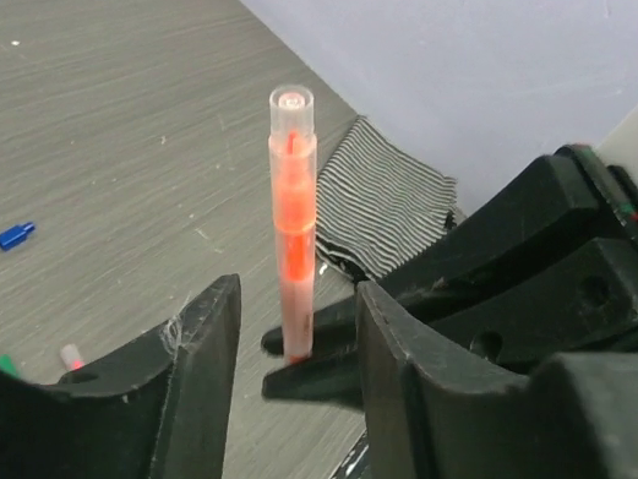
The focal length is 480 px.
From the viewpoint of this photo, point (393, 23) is 74.0 cm away.
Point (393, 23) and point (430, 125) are 16.9 cm apart.
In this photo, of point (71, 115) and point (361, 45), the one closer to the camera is point (71, 115).
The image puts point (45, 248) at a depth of 43.7 cm.
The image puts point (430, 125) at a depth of 78.6 cm.
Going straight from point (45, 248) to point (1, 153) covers 11.9 cm.
